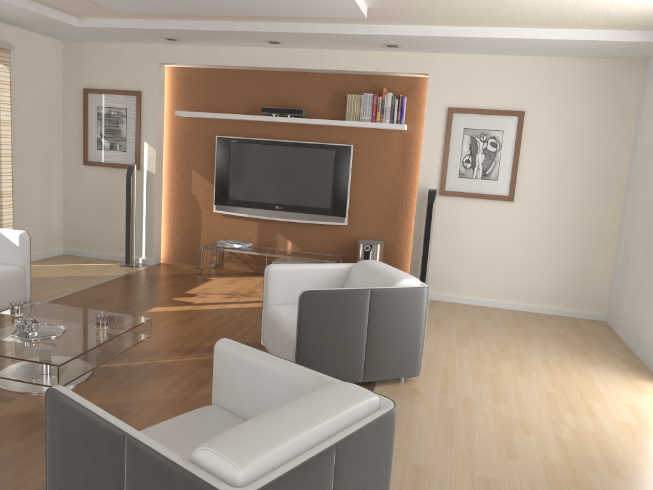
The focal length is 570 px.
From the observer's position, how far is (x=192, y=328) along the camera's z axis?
451 cm

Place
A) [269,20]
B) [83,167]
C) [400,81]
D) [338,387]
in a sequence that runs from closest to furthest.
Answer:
1. [338,387]
2. [269,20]
3. [400,81]
4. [83,167]

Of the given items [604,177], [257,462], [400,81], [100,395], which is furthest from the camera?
[400,81]

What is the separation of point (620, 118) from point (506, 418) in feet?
11.4

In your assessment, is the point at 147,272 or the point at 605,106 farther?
the point at 147,272

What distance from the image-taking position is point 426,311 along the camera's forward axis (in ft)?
12.0

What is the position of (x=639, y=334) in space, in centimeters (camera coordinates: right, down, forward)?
(256, 73, 462)

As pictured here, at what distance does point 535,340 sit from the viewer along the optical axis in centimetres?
485

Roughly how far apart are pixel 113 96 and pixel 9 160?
4.32 feet

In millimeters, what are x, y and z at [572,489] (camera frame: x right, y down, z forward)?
(1150, 1138, 2638)

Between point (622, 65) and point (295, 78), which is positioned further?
point (295, 78)

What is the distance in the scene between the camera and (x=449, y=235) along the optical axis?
5.87m

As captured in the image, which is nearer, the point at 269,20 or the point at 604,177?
the point at 269,20

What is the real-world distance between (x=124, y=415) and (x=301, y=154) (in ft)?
12.6

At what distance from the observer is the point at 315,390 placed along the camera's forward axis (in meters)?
1.87

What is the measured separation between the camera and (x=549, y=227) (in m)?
5.64

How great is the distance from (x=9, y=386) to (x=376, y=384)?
2.19 metres

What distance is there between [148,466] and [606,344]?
4434mm

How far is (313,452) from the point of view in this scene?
60.5 inches

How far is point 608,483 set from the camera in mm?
2707

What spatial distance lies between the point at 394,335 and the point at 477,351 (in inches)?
46.6

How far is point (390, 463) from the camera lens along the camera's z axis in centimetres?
187

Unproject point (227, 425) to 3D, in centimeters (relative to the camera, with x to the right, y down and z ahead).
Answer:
(-39, 71, 222)
